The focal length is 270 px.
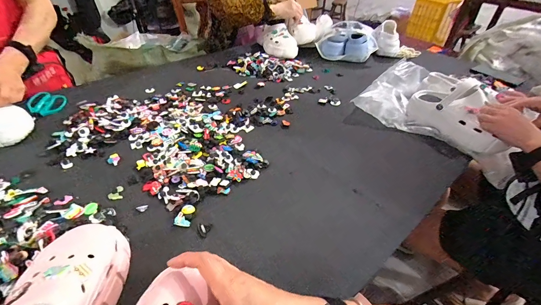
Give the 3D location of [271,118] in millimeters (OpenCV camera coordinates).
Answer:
(2, -95, 747)

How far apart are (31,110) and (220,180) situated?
1.887ft

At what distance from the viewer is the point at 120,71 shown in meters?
1.10

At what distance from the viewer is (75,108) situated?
757 millimetres

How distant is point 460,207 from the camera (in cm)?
75.1

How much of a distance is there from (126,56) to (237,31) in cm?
49.4

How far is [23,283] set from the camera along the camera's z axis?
309 millimetres

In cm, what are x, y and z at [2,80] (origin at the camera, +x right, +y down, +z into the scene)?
(-60.3, -16.2, 59.8)

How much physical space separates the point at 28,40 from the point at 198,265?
0.78 metres

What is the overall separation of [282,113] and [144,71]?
57.2cm

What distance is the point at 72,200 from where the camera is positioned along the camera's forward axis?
51.3 centimetres

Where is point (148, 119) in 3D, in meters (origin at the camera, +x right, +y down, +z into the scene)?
(-0.327, -0.089, 0.713)

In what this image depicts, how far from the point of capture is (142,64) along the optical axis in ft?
3.52

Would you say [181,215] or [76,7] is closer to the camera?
[181,215]

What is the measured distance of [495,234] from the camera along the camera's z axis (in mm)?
709

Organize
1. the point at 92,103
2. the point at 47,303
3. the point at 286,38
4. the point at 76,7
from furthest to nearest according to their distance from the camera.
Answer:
the point at 76,7, the point at 286,38, the point at 92,103, the point at 47,303

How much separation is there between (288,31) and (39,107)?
0.87 m

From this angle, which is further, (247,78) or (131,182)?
(247,78)

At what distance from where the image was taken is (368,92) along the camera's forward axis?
77.2 cm

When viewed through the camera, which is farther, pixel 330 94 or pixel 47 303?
pixel 330 94

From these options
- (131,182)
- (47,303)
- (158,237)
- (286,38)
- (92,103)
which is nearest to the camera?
(47,303)

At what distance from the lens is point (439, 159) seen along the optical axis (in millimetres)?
693

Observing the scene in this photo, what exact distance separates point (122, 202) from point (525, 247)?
3.096ft
